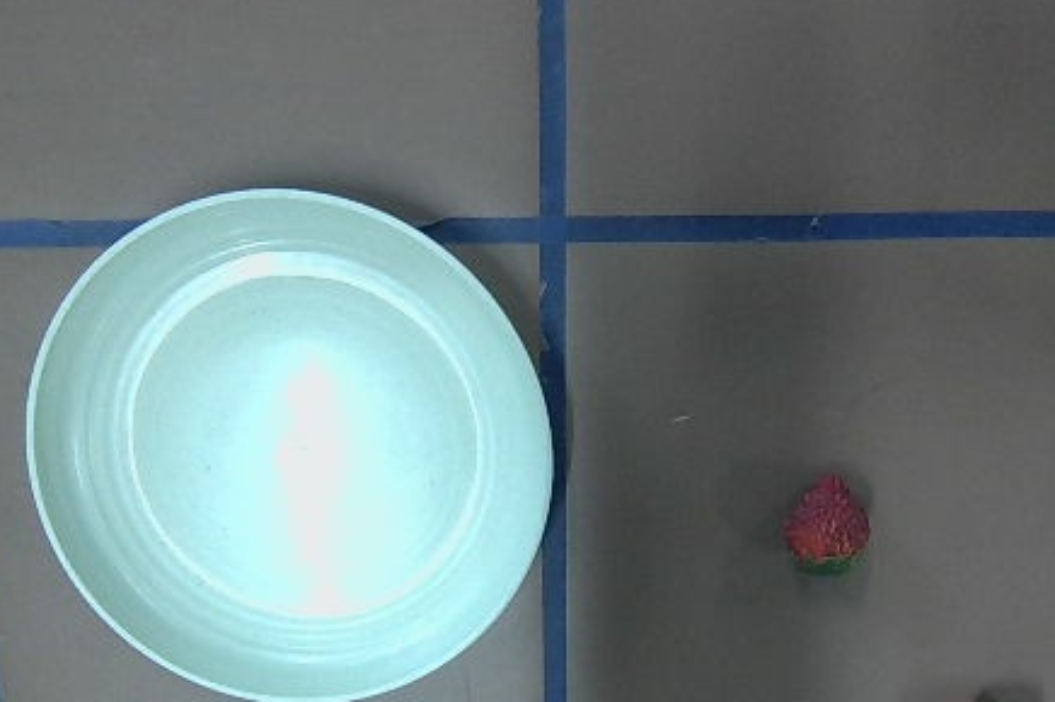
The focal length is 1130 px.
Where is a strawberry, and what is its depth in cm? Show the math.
Position in the image: (826, 526)
Edges: (802, 496), (849, 566)
Span in pixels = √((849 − 802)² + (566 − 496)²) = 84 px
Real span ≈ 3.3 cm
Depth = focal length × real span ÷ span in pixels = 1130 × 3.3 ÷ 84 = 44.4 cm
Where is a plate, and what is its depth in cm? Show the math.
Position in the image: (293, 446)
Edges: (27, 446), (550, 446)
Span in pixels = 550 − 27 = 523 px
Real span ≈ 19.7 cm
Depth = focal length × real span ÷ span in pixels = 1130 × 19.7 ÷ 523 = 42.6 cm
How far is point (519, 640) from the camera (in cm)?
47.1
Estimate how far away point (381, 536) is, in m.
0.454
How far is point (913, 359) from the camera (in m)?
0.444
